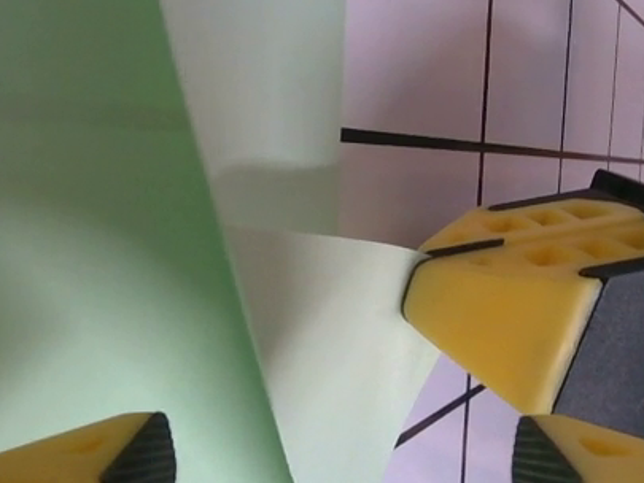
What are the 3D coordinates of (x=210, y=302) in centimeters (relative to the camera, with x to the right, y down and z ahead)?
(-2.4, 1.3, 13.9)

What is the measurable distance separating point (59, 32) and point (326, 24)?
74 mm

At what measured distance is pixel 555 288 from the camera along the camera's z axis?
127 millimetres

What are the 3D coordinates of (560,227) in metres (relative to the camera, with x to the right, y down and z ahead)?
(0.059, -0.003, 0.154)

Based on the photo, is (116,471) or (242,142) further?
(242,142)

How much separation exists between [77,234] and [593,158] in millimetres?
337

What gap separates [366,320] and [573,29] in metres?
0.239

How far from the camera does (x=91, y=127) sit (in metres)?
0.112

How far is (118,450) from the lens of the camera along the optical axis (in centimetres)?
7.9

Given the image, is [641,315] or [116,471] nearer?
[116,471]

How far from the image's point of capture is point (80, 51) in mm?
108

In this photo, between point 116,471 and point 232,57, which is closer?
point 116,471

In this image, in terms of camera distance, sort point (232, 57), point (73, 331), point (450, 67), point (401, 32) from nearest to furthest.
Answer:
1. point (73, 331)
2. point (232, 57)
3. point (401, 32)
4. point (450, 67)

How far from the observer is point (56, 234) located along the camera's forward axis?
0.109m

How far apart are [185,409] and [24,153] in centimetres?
6.4

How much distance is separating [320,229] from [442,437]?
118 millimetres

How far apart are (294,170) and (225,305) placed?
0.038 m

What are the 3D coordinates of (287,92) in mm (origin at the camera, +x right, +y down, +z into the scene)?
(-8, -36, 151)

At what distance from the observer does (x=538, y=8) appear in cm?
27.7

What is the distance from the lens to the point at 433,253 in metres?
0.146

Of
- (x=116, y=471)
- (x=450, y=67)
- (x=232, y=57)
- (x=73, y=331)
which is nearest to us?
(x=116, y=471)

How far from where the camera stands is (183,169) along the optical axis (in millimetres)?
129

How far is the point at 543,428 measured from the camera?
8.4cm
